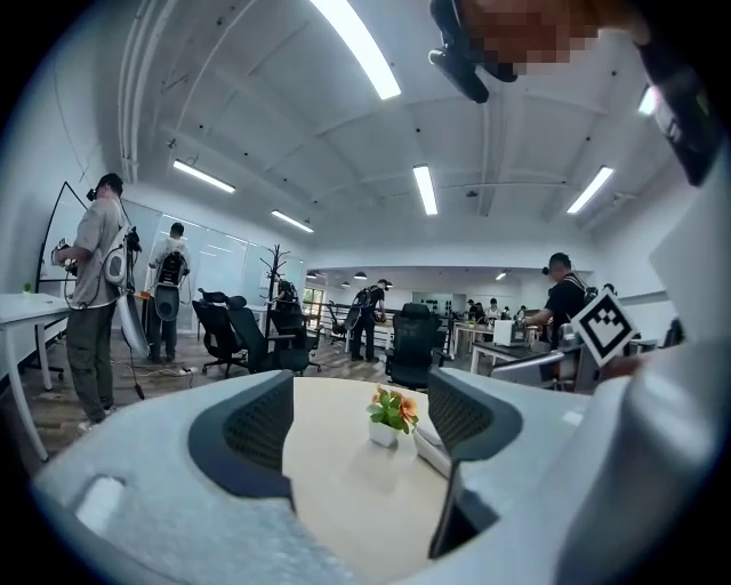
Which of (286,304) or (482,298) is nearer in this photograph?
(286,304)

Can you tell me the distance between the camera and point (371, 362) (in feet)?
10.07

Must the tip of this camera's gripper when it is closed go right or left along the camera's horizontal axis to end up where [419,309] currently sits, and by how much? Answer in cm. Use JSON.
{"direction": "right", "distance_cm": 62.2}

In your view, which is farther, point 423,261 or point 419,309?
point 423,261

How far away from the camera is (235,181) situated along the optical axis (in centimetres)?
302.4

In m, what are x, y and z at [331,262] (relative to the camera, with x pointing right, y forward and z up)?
(-1.043, 5.247, 0.861)

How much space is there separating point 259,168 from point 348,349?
4349 millimetres

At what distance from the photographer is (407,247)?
424.0cm

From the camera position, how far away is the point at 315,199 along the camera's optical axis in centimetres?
411.4

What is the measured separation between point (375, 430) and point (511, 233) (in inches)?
180.32

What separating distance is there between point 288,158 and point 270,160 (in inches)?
16.18

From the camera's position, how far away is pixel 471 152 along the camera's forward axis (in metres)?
2.10

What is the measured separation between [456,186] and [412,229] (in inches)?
78.51

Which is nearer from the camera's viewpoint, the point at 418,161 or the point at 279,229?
the point at 418,161

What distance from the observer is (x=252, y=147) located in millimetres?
2340

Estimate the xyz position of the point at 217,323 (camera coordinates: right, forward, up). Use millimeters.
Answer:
(-1572, 1486, -363)

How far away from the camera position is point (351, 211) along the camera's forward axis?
15.542 feet

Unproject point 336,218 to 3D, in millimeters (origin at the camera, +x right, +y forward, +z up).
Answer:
(-928, 5235, 2277)

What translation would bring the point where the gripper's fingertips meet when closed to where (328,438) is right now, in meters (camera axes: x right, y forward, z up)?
(-0.096, 0.220, -0.299)

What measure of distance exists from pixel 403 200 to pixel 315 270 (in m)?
3.44

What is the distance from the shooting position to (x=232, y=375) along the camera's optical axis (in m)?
1.71

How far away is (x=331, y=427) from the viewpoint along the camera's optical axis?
1.217ft

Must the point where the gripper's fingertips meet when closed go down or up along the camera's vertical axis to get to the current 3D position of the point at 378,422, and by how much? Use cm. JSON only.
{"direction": "down", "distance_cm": 24.0}

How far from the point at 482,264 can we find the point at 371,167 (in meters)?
3.10

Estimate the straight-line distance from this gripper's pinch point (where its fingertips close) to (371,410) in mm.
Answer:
301

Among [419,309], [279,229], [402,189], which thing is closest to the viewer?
[419,309]

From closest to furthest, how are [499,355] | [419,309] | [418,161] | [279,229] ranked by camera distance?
1. [499,355]
2. [419,309]
3. [418,161]
4. [279,229]
